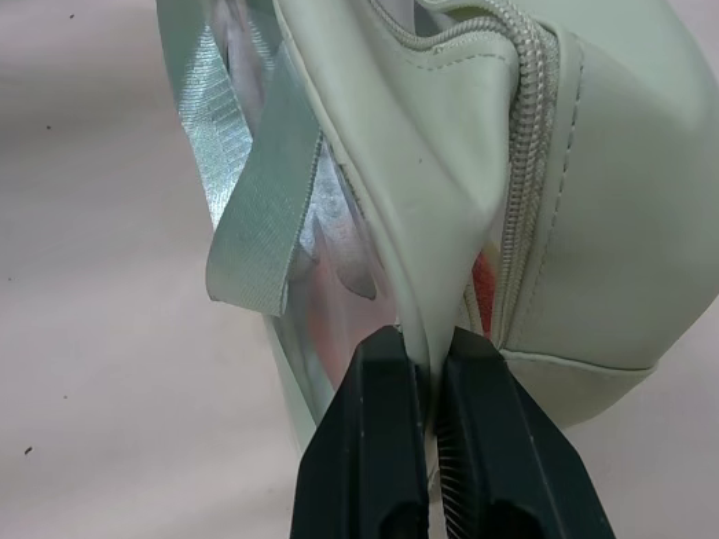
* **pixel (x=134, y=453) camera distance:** 195 mm
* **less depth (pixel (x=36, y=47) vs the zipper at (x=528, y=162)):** the zipper at (x=528, y=162)
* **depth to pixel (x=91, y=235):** 246 mm
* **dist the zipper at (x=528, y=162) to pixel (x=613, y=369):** 61 mm
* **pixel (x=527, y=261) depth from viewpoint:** 96 mm
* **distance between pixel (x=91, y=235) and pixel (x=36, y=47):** 151 mm
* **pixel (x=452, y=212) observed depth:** 80 mm
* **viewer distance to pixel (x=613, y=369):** 121 mm
